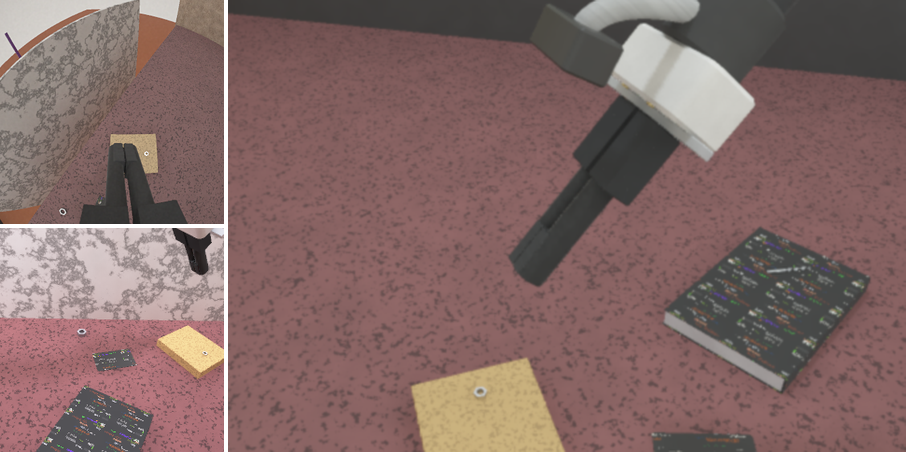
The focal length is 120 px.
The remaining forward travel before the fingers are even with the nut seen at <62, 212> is 0.049 m.
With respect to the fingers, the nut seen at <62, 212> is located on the left.
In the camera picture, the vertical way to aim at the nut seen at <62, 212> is down.
